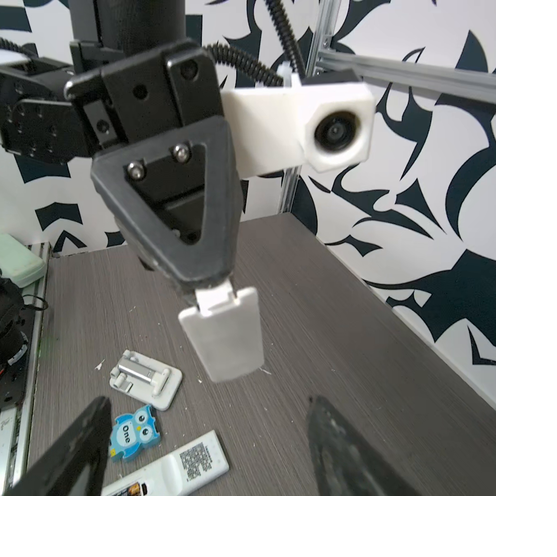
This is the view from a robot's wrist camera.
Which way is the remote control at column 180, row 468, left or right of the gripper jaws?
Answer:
left
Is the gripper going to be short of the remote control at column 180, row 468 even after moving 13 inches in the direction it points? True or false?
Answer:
False.
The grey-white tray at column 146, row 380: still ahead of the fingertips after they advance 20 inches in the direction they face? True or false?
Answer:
False.
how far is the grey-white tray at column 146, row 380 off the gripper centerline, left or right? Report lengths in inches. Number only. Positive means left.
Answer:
4.0
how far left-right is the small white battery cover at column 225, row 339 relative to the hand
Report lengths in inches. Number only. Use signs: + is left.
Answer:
-0.2
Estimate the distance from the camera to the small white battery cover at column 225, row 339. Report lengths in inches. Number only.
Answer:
3.6
